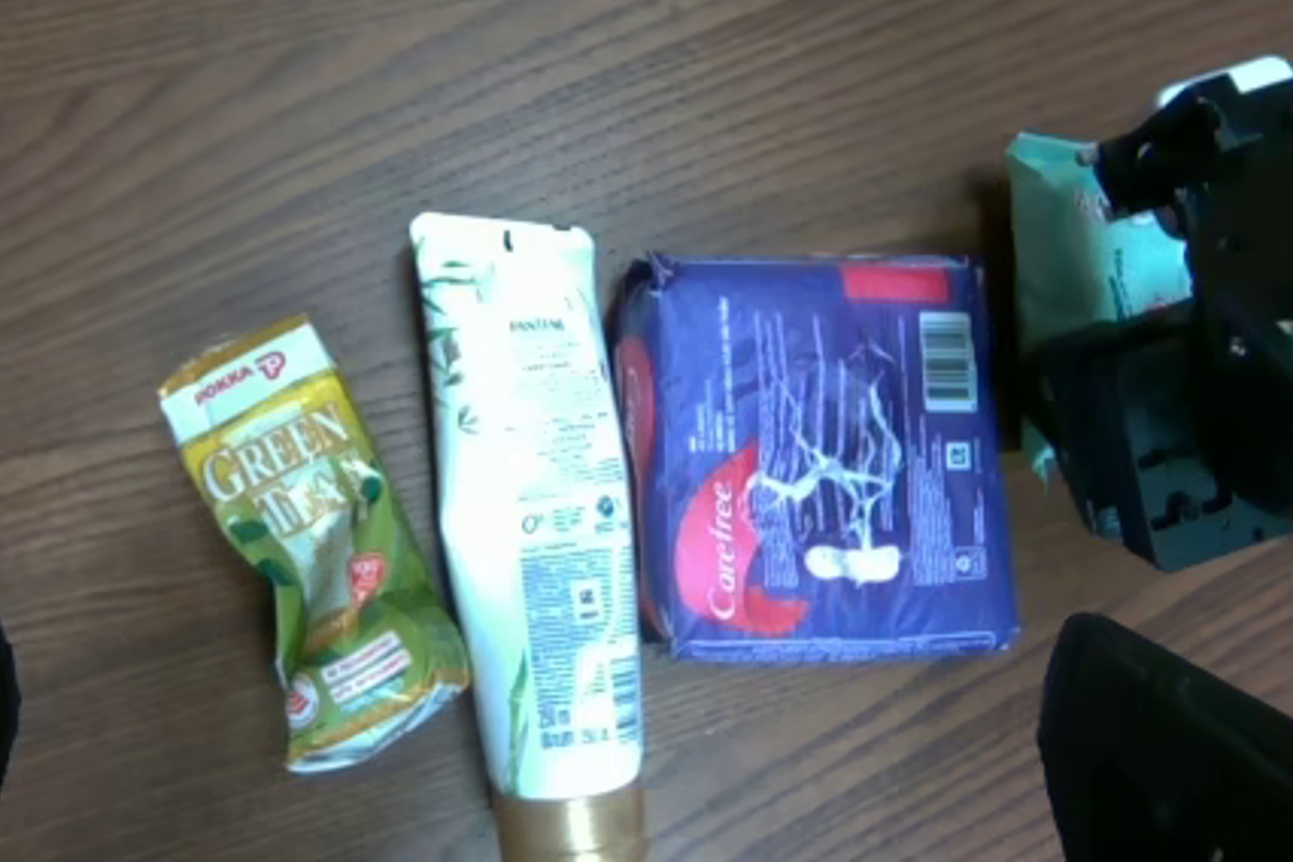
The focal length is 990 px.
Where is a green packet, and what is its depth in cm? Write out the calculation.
Location: (371, 663)
Edges: (245, 339), (389, 742)
Apparent size = √((389 - 245)² + (742 - 339)²) = 428 px
True size ≈ 12.9 cm
Depth = focal length × true size / apparent size = 990 × 12.9 / 428 = 29.8 cm
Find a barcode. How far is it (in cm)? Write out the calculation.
Location: (945, 326)
Edges: (948, 314), (948, 411)
Apparent size = 411 - 314 = 97 px
True size ≈ 3.2 cm
Depth = focal length × true size / apparent size = 990 × 3.2 / 97 = 32.7 cm
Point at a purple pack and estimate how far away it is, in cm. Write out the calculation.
Location: (802, 362)
Edges: (791, 263), (834, 661)
Apparent size = √((834 - 791)² + (661 - 263)²) = 400 px
True size ≈ 12.6 cm
Depth = focal length × true size / apparent size = 990 × 12.6 / 400 = 31.2 cm
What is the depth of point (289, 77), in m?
0.36
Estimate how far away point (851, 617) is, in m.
0.30
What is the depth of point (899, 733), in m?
0.36
